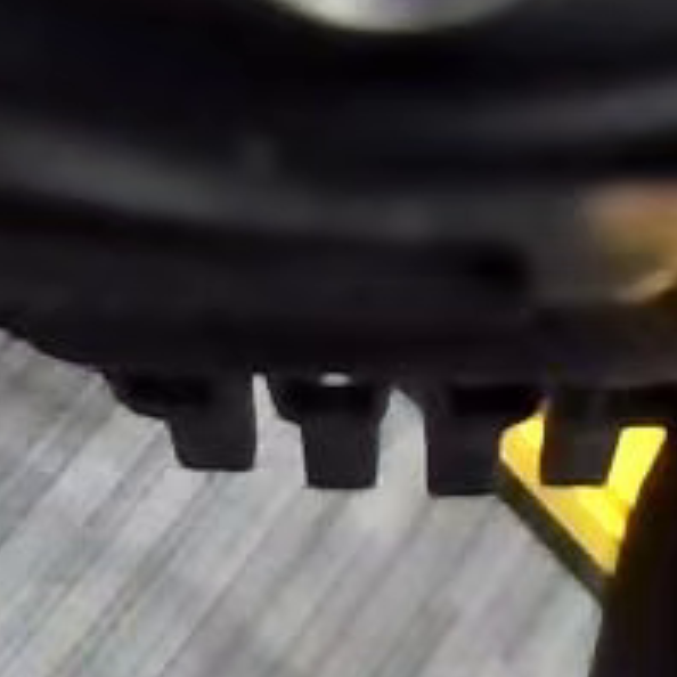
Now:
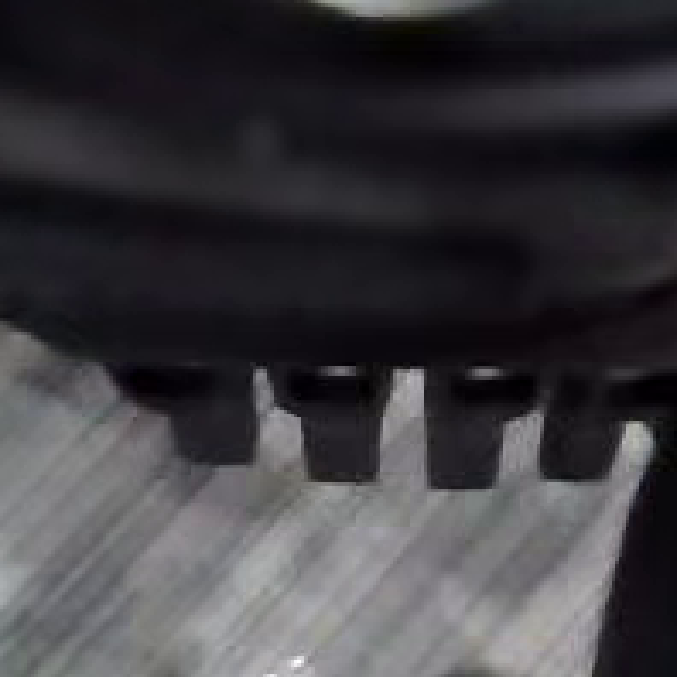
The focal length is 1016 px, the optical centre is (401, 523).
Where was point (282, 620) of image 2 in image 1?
[98, 675]
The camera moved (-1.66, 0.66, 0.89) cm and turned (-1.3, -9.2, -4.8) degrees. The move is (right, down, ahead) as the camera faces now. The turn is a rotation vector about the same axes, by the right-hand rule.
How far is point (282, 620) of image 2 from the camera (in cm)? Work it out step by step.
In image 1: (98, 675)
Lens distortion: small
Corrected for the turn = (98, 675) rotated by (1.3, 9.2, 4.8) degrees = (259, 628)
Parallax in x = 259 - 282 = -23 px
Pixels from centre = 259 - 401 = -142 px
Depth = (focal length * move right - pixels from centre * move ahead) / parallax = (1016 * (-1.66) - (-142) * 0.89) / (-23) = (-1686.56 - (-126.38)) / (-23) = -1560.18 / (-23) = 67.8 cm
